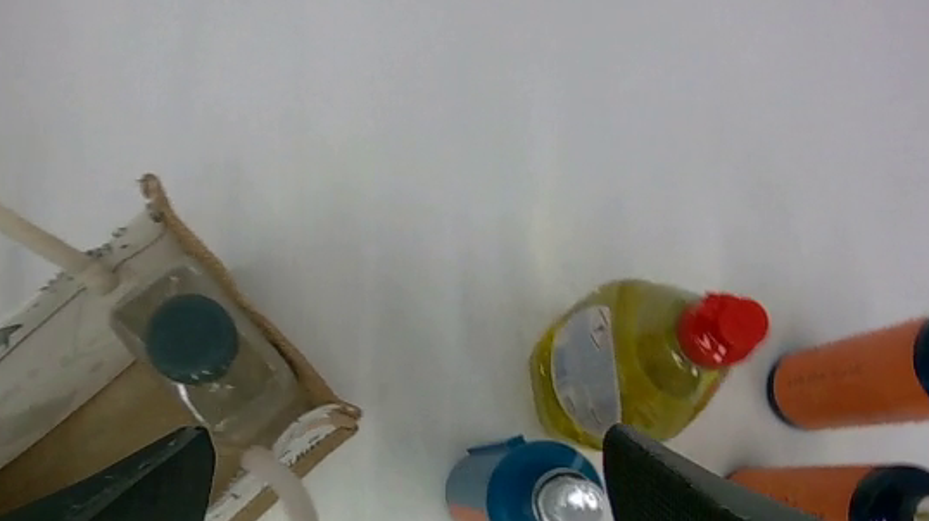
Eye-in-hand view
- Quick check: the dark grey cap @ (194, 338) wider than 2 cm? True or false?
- true
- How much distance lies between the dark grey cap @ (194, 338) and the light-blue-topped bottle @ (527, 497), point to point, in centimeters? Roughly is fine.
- 16 cm
